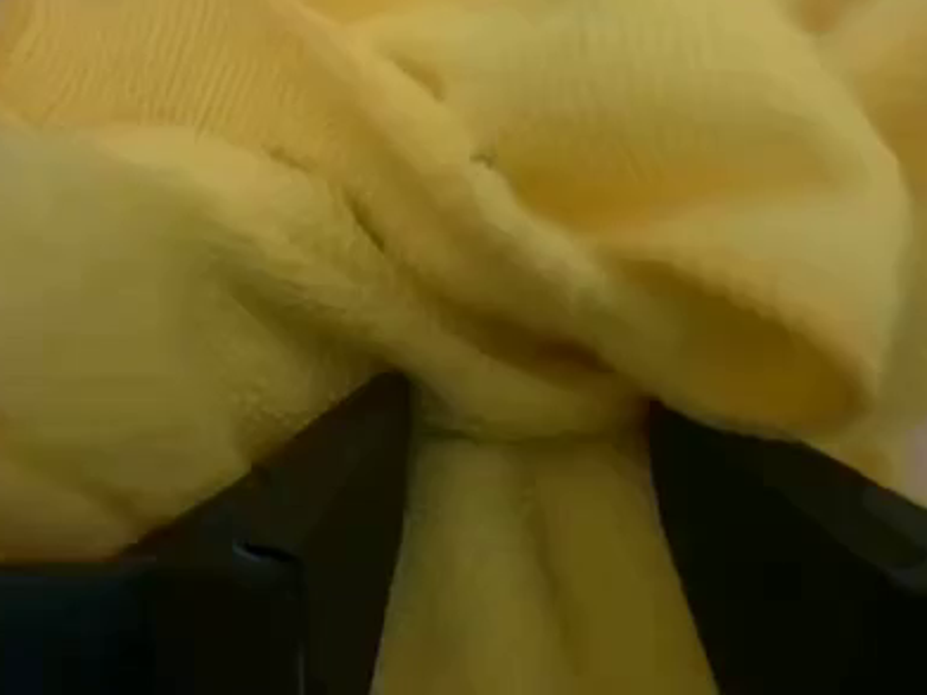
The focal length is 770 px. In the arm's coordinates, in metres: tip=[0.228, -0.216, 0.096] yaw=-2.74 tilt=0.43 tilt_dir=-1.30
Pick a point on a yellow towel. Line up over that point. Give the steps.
Yellow towel: pixel (520, 160)
Where the gripper would land: (540, 403)
Error right in the image ≈ -0.005 m
Error up in the image ≈ 0.031 m
Image right, in the arm's axes = (cos(yaw), sin(yaw)) = (cos(-2.74), sin(-2.74)) = (-0.920, -0.391)
Image up, in the arm's axes = (-sin(yaw), cos(yaw)) = (0.391, -0.920)
Move = error right * image right + error up * image up = -0.005 * (-0.920, -0.391) + 0.031 * (0.391, -0.920) = (0.017, -0.027) m
New position = tip + move = (0.228, -0.216) + (0.017, -0.027) = (0.245, -0.243) m
Distance to move = sqrt(0.017^2 + (-0.027)^2) = 0.032 m
Lined up before moving (within 0.02 m)? 0.032 >= 0.02, so no
